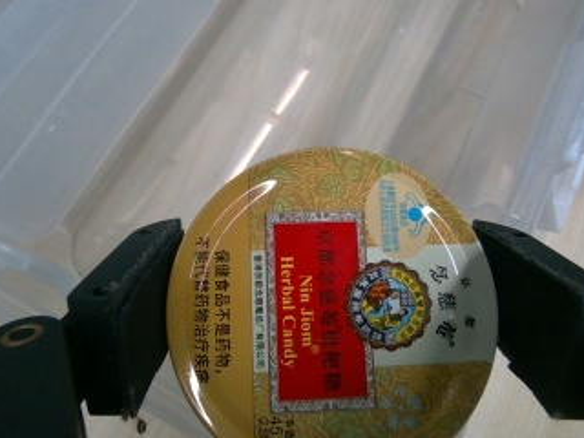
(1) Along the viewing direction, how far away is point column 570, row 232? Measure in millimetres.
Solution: 231 mm or so.
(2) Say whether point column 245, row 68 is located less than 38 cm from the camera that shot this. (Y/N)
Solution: Y.
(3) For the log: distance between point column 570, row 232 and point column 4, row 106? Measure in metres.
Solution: About 0.349 m.
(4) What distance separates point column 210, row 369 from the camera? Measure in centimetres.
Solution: Estimated at 7.3 cm.
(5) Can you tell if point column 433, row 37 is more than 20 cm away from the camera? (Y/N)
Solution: Y.
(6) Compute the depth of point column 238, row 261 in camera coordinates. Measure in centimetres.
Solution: It's about 7.6 cm away.
